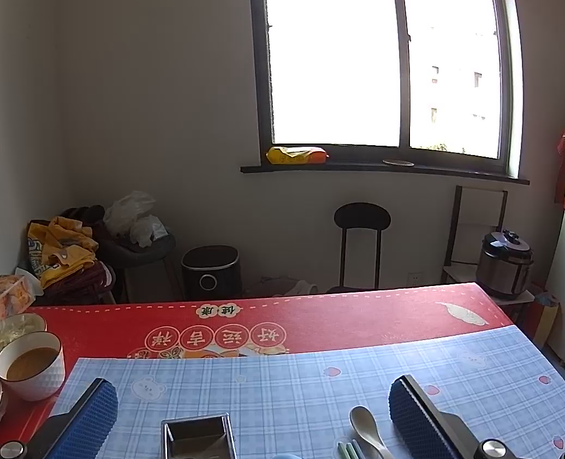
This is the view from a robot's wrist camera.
* **viewer distance to the spot at (210,443) (metres):** 0.39
* **distance camera to the spot at (388,255) (metres):** 1.58
* **depth of the spot at (322,76) (metres):** 1.44
* **depth reading for the spot at (192,249) (metres):** 1.42
